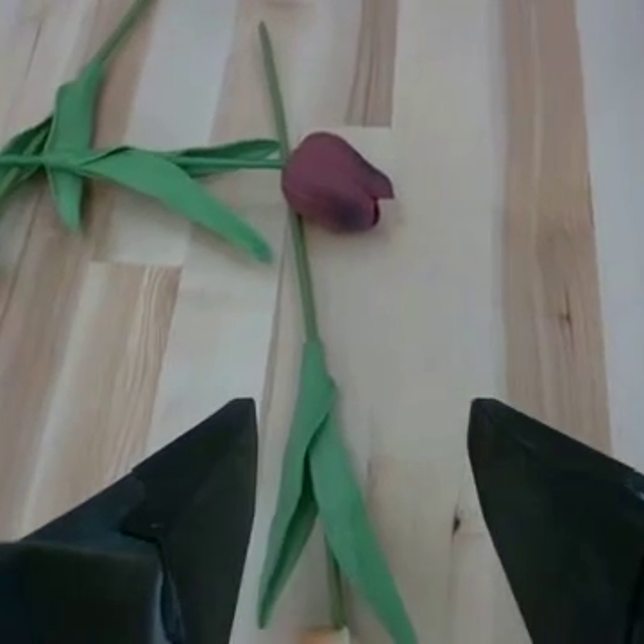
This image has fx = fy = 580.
Which side of the long leaf at pixel (138, 169) is the dark red tulip at pixel (333, 185) on in the image, left or right?
right
I need to know whether the dark red tulip at pixel (333, 185) is narrow enough for fingers that open to 2 cm. Is it?
no
